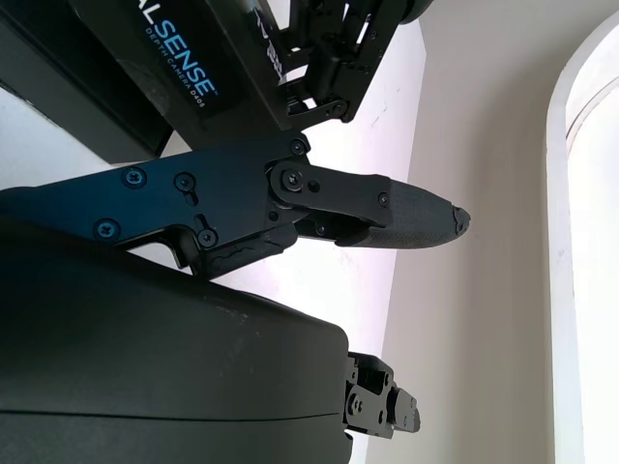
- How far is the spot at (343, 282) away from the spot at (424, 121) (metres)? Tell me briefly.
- 0.563 meters or so.
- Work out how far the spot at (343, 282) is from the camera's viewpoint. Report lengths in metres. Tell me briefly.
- About 0.502 meters from the camera.
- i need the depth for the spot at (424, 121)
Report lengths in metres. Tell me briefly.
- Maybe 0.902 meters.
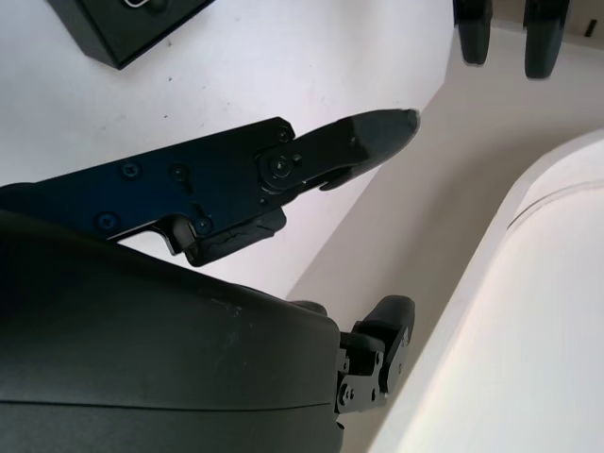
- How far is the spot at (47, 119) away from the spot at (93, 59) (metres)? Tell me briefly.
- 0.049 meters or so.
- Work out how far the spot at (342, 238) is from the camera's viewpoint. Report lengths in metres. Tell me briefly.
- About 0.886 meters from the camera.
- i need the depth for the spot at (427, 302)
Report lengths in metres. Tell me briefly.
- Maybe 0.784 meters.
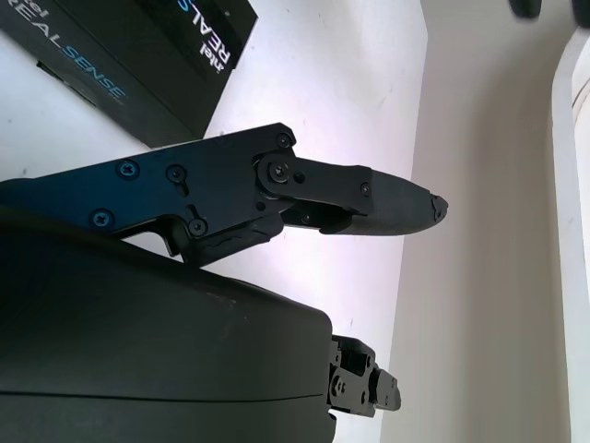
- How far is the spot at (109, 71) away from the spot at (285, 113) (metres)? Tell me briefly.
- 0.187 meters or so.
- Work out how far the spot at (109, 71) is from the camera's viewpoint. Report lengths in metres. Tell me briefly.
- About 0.156 meters from the camera.
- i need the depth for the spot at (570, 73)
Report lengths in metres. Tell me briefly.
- Maybe 0.620 meters.
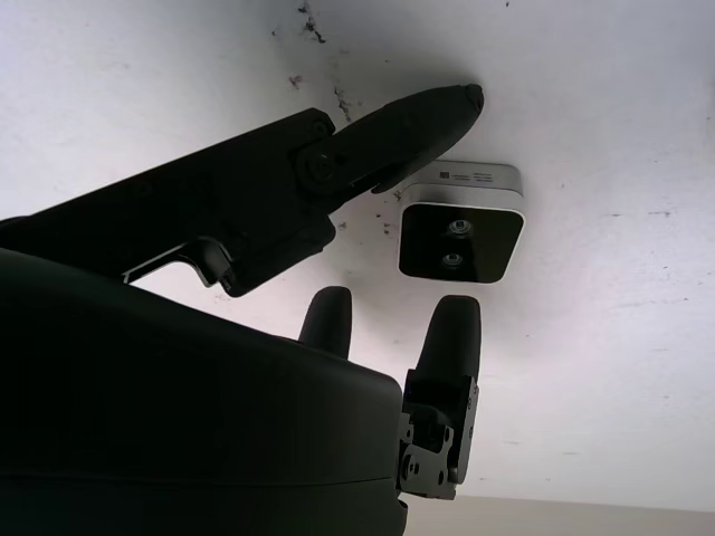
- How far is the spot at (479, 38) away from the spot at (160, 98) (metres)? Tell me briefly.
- 0.112 meters or so.
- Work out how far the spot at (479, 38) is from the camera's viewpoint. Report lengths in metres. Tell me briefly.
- About 0.126 meters from the camera.
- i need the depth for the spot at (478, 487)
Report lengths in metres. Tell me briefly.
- Maybe 0.622 meters.
